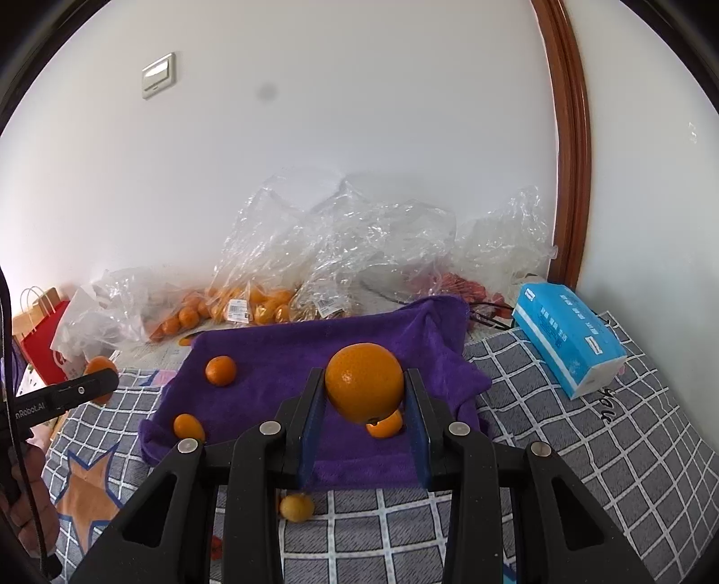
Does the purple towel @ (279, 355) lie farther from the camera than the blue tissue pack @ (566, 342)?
Yes
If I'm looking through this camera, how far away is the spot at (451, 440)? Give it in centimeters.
7.1 cm
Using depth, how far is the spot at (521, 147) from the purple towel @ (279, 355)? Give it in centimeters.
55.7 cm
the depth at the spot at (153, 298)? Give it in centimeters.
38.2 cm
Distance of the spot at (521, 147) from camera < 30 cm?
No
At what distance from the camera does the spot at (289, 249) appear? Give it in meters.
0.431 m
